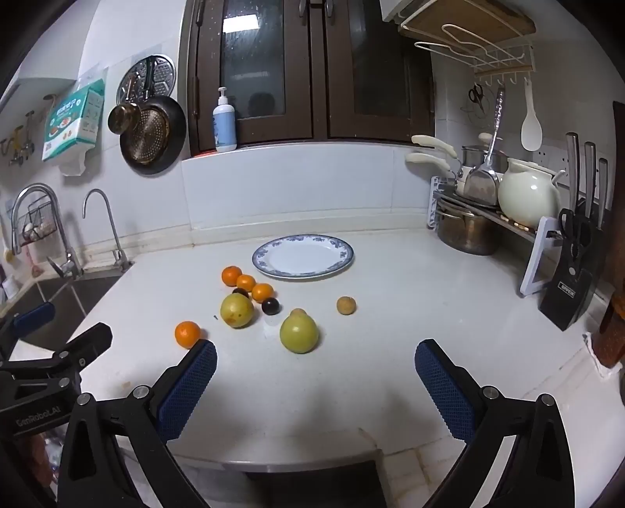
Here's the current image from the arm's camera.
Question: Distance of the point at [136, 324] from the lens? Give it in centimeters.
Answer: I'd say 32.5 cm.

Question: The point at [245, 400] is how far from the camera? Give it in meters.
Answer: Approximately 0.224 m.

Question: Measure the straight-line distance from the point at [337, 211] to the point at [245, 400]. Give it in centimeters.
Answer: Somewhere around 53.9 cm.

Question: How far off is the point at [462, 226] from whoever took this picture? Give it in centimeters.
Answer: Roughly 50.9 cm.

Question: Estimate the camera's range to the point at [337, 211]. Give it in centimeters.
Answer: 65.2 cm or so.

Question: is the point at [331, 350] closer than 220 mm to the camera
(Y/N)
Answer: N

